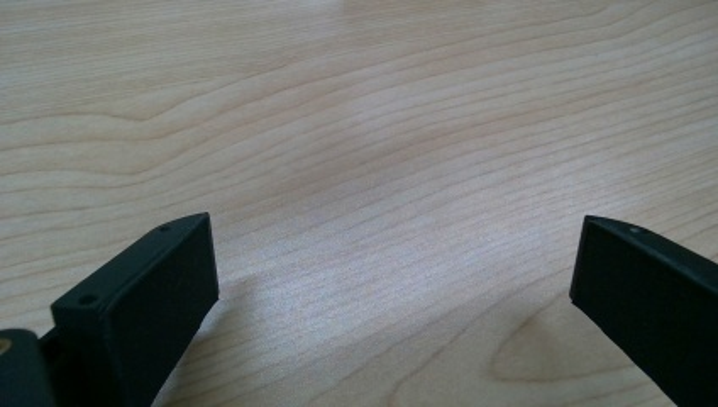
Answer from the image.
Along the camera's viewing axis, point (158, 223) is 115 mm out.
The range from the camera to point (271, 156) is 130 mm.
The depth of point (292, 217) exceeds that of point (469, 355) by 20 mm.
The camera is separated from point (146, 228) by 114 mm.
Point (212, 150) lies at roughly 130 mm from the camera.
